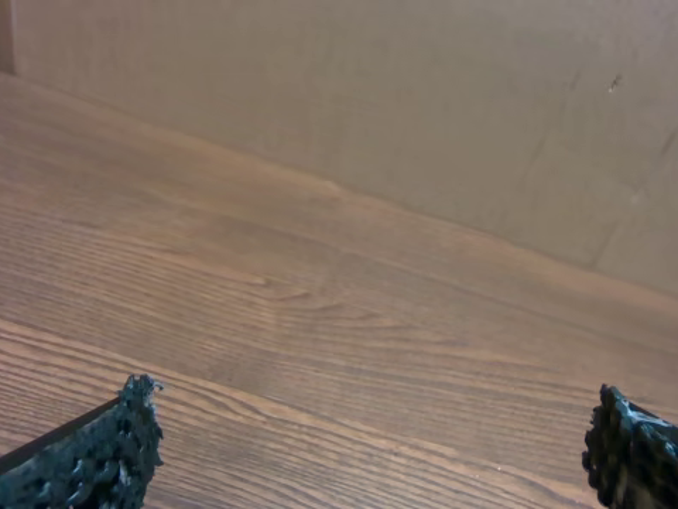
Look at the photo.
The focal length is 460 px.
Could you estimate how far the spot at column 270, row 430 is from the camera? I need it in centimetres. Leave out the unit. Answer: 28.1
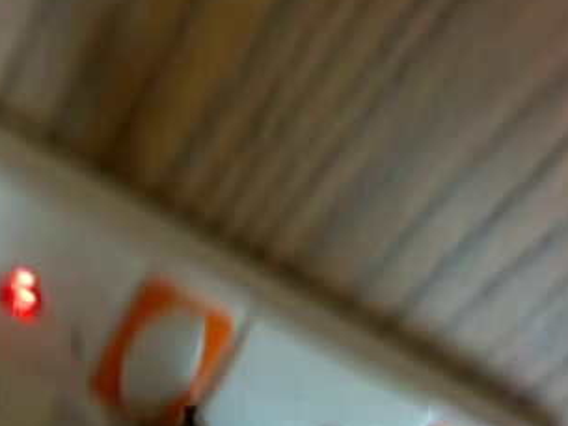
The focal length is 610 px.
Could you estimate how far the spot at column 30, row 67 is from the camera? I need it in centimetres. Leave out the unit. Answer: 9.3
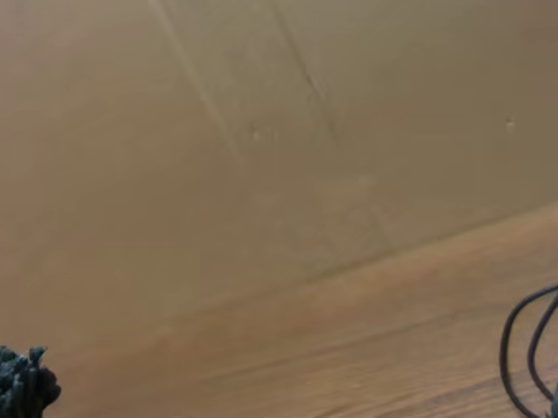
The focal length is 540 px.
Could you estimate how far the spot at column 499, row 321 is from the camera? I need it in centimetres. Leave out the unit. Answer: 50.4
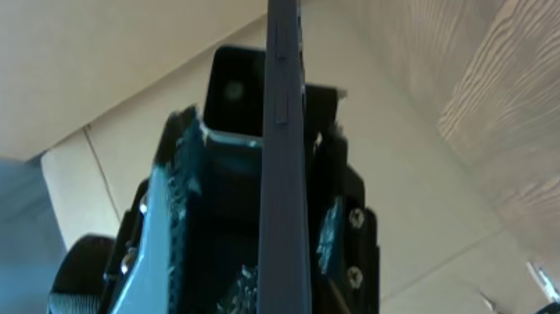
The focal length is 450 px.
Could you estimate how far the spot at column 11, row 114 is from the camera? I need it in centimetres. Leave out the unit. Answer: 81.3
